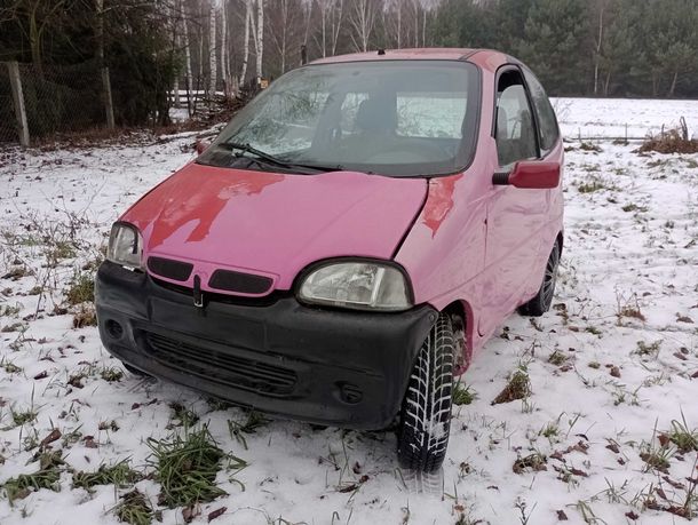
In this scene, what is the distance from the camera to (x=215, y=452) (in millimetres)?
2414

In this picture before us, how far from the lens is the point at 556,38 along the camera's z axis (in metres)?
49.3

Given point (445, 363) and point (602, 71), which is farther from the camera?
point (602, 71)

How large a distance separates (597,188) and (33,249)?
692cm

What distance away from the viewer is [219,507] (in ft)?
7.11

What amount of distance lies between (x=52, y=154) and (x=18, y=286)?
8530mm

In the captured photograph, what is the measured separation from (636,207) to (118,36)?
14596mm

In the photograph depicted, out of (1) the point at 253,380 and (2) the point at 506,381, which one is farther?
(2) the point at 506,381

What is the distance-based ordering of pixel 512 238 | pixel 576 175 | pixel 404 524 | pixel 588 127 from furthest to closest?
pixel 588 127 > pixel 576 175 > pixel 512 238 > pixel 404 524

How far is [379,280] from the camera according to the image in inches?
81.8

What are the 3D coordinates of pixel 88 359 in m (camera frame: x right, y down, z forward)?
(-1.47, 0.55, 3.27)

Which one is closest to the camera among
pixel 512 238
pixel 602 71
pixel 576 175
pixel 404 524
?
pixel 404 524

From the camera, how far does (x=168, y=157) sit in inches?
458

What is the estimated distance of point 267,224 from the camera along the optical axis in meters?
2.27

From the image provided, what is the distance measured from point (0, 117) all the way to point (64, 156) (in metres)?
2.30

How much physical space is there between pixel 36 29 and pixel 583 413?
583 inches

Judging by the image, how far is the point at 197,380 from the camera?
231cm

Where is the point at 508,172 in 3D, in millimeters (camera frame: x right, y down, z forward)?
(768, -435, 2775)

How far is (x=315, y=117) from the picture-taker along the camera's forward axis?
10.5ft

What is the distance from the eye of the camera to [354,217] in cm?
223

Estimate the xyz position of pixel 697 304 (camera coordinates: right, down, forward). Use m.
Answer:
(2.52, 0.31, 4.18)

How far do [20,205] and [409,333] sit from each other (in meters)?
6.99

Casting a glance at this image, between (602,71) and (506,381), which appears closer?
(506,381)
